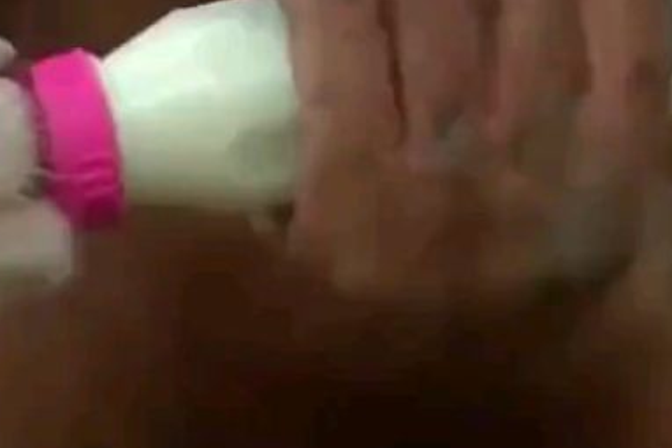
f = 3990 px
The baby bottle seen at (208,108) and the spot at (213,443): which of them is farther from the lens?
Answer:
Probably the spot at (213,443).
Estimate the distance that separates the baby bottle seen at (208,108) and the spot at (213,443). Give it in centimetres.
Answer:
Best guess: 19 cm.
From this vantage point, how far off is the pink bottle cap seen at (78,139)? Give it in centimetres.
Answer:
93 cm.
